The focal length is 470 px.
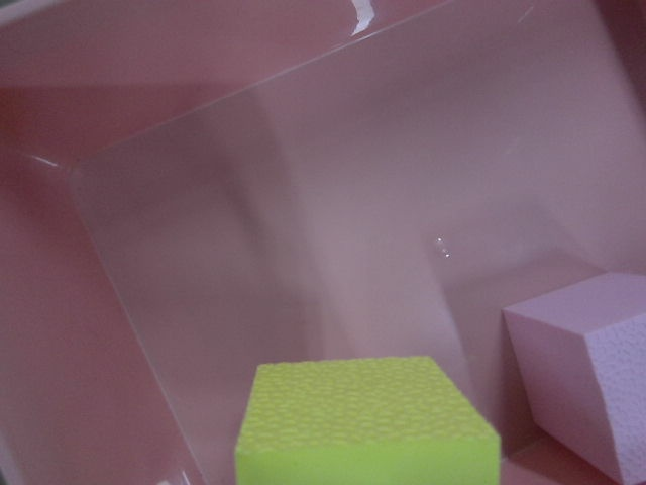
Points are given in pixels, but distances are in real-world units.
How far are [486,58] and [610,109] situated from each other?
70mm

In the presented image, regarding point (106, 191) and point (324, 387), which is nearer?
point (324, 387)

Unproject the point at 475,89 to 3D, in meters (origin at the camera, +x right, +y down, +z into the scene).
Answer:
(0.076, -0.077, 0.233)

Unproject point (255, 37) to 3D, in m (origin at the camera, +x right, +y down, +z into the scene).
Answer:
(-0.027, -0.083, 0.187)

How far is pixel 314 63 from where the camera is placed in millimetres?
227

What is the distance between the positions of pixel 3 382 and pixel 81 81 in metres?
0.101

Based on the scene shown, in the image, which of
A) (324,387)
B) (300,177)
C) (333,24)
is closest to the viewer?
(324,387)

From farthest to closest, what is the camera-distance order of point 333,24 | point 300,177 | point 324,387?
point 300,177 → point 333,24 → point 324,387

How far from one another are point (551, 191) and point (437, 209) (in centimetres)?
5.9

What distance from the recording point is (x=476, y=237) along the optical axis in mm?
233

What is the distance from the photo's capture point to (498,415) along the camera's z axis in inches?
9.19

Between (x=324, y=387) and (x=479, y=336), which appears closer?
(x=324, y=387)

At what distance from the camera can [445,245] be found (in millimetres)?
232

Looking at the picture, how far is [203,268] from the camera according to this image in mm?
223

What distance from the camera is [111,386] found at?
18.3 centimetres

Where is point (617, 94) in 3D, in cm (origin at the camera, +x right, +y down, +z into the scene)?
(15.0, -7.7, 23.8)

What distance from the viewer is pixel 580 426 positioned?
192mm

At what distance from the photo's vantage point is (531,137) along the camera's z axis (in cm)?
23.5

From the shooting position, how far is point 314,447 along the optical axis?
0.079 m

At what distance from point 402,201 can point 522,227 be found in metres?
0.062

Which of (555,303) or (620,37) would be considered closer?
(555,303)

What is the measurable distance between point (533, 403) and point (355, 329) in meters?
0.094

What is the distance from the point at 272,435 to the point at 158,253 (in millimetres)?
158
